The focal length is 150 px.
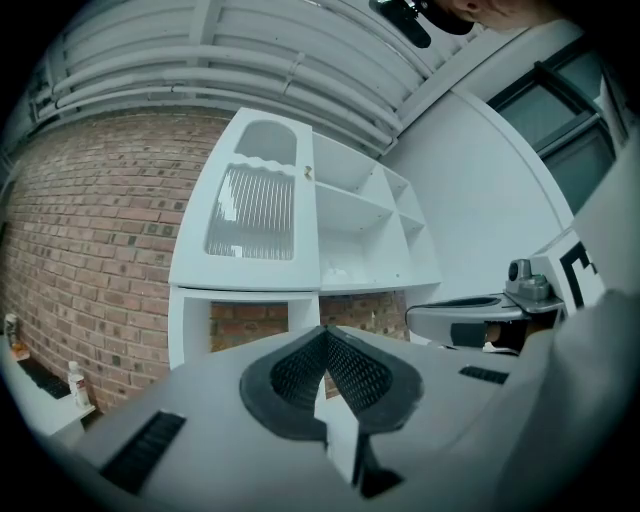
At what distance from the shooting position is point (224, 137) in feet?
1.038

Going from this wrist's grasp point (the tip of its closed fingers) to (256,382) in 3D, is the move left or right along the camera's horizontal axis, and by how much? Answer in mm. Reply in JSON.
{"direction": "left", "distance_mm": 33}

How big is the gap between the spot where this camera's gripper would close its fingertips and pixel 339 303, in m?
0.588

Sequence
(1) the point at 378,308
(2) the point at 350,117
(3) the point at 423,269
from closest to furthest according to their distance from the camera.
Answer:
(3) the point at 423,269
(1) the point at 378,308
(2) the point at 350,117

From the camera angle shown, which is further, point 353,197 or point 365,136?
point 365,136

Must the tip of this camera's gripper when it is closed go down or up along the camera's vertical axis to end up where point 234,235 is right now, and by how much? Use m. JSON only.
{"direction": "up", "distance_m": 0.091}

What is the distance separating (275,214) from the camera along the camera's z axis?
12.99 inches

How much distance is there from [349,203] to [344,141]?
1.012 metres

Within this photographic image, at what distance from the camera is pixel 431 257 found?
0.659m

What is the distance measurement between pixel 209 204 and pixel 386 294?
0.890 metres

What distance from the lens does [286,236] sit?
325 millimetres

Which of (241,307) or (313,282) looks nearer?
(313,282)

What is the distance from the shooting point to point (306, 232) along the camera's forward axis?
342mm

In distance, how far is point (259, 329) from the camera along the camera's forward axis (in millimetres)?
487

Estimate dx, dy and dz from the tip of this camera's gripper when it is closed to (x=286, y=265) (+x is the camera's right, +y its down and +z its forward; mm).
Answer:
(-80, -31, 189)

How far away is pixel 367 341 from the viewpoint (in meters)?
0.079

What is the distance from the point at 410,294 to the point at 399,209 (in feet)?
1.620

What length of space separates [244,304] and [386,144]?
5.051 ft

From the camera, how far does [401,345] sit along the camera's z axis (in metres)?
0.070

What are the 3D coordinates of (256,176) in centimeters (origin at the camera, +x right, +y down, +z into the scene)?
(-16.4, -19.6, 33.6)

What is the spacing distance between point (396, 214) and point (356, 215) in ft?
0.559

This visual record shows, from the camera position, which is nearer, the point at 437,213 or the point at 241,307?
the point at 241,307

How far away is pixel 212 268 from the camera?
233 mm

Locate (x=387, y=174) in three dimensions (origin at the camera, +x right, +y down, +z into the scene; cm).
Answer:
(35.4, -43.5, 72.8)

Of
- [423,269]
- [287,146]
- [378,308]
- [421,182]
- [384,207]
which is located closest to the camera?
[287,146]

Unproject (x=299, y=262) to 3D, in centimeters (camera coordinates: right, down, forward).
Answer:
(-4.8, 1.7, 31.3)

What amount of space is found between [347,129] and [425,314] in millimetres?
1390
